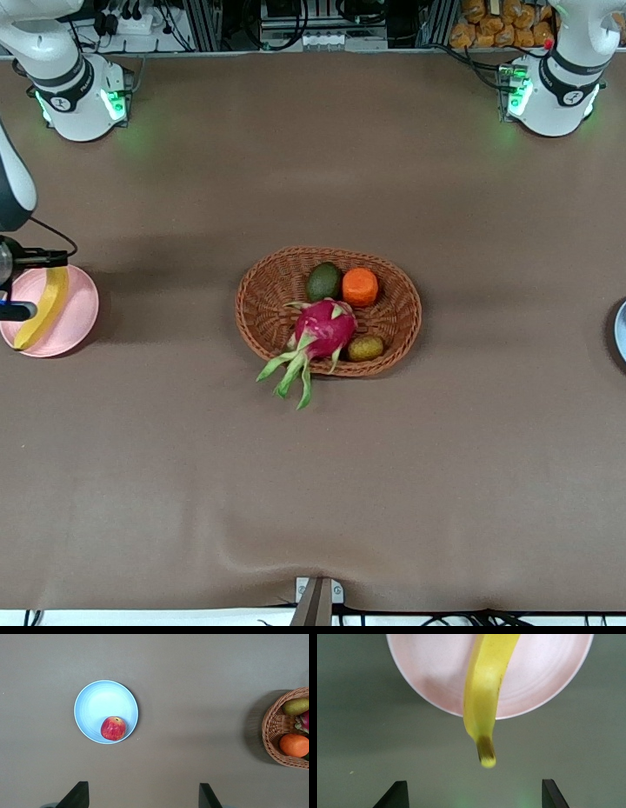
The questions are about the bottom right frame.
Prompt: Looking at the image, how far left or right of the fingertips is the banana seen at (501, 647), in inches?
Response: Approximately 0.9 in to the right.

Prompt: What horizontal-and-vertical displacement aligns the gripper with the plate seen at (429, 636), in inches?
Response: 2.0 in to the left and 4.6 in up should do it.

